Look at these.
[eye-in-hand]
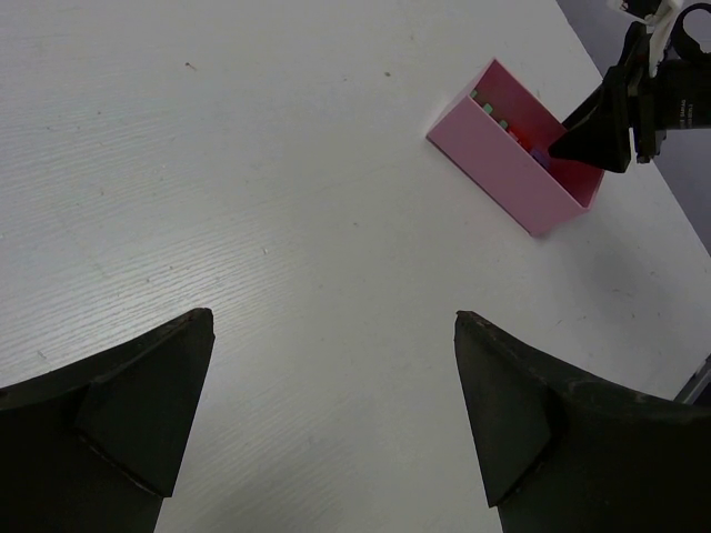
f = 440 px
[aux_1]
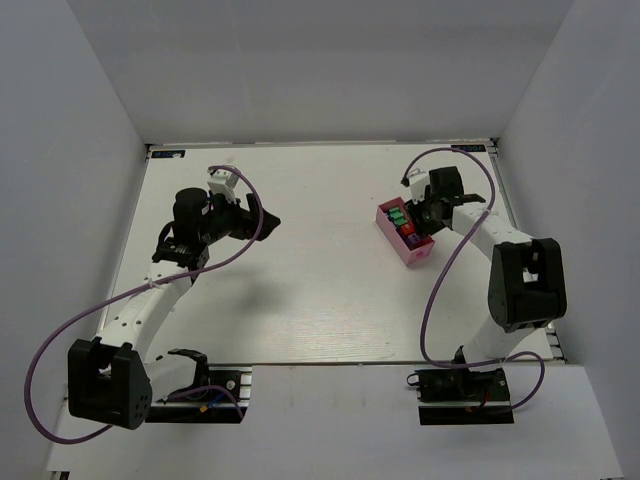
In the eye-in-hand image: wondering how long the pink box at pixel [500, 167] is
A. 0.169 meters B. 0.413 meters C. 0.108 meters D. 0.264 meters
A. 0.169 meters

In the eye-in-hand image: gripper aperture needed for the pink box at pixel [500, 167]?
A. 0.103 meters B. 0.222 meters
A. 0.103 meters

